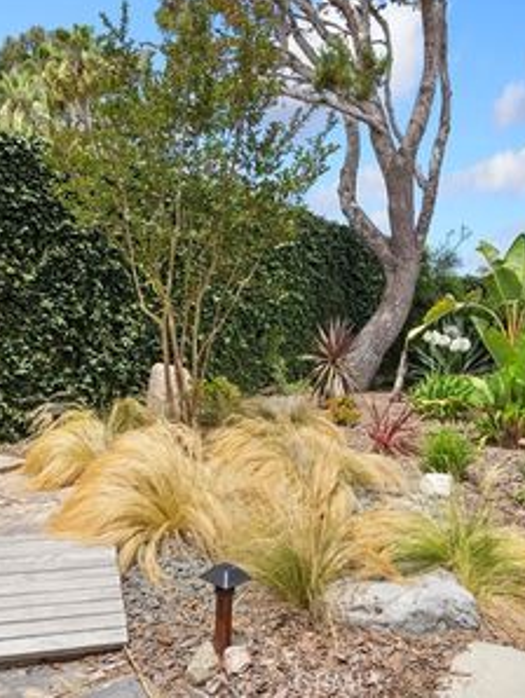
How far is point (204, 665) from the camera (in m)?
2.555
